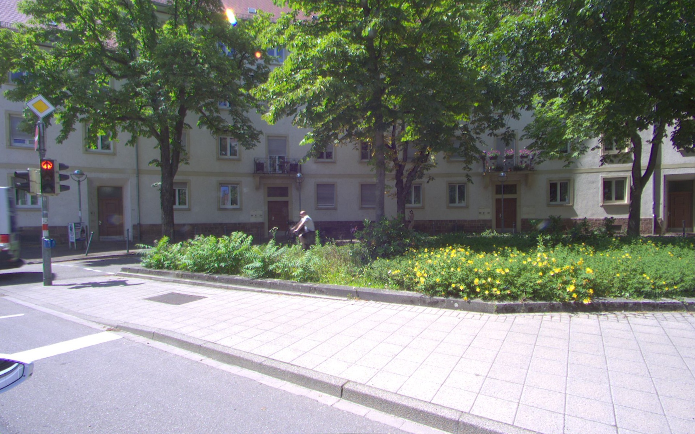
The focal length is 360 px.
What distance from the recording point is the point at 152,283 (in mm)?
8492

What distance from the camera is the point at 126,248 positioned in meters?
17.1

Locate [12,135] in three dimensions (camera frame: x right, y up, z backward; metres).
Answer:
(-16.76, 4.22, -17.75)

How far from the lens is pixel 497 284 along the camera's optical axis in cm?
501

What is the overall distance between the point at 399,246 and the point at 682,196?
23.0 m

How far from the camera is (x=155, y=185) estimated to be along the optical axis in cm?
1757

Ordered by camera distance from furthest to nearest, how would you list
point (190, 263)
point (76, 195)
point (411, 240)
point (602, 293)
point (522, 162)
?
point (522, 162), point (76, 195), point (190, 263), point (411, 240), point (602, 293)

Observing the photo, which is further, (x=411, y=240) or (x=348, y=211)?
(x=348, y=211)

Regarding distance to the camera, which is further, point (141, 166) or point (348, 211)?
point (348, 211)

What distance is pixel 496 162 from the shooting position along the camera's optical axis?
2358 centimetres

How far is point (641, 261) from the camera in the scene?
552 cm

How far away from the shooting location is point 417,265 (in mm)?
6043

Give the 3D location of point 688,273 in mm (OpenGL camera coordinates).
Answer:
(4734, -665, -4940)

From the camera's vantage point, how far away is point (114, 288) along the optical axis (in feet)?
26.3

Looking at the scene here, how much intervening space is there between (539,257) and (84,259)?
1672cm

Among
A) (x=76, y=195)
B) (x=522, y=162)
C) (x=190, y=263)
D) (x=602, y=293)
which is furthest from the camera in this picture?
(x=522, y=162)

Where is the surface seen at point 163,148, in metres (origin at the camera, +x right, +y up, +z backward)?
(-9.14, 3.59, -17.59)

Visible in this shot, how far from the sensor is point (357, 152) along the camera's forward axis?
24134mm

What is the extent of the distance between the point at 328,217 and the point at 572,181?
1582 centimetres

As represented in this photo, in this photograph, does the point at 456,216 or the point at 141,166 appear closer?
the point at 141,166

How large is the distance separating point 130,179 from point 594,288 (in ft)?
73.7

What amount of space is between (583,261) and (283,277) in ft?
17.8

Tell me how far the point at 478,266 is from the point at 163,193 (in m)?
16.9
